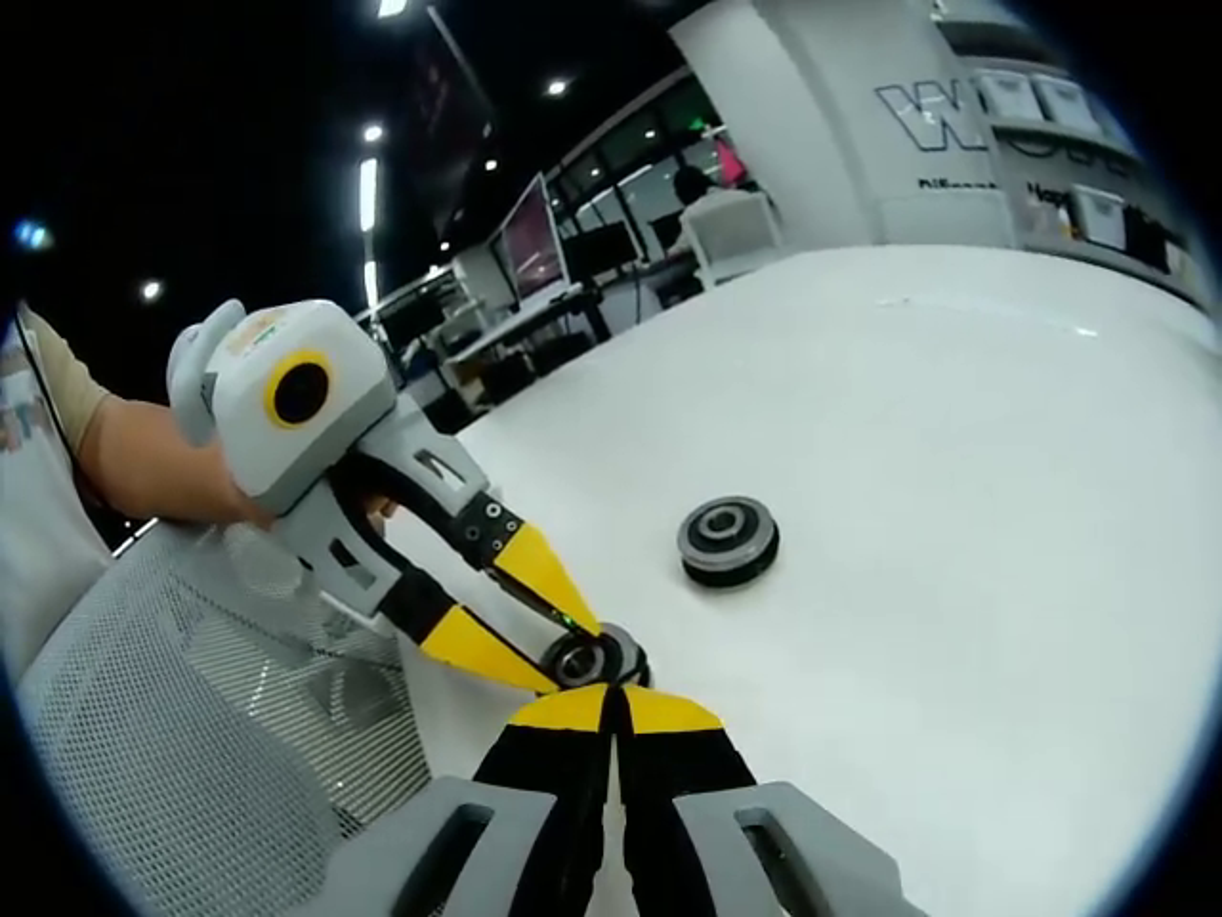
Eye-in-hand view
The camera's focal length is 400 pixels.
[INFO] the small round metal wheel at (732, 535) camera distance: 15.5 centimetres
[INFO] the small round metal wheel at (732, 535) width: 4.1 centimetres
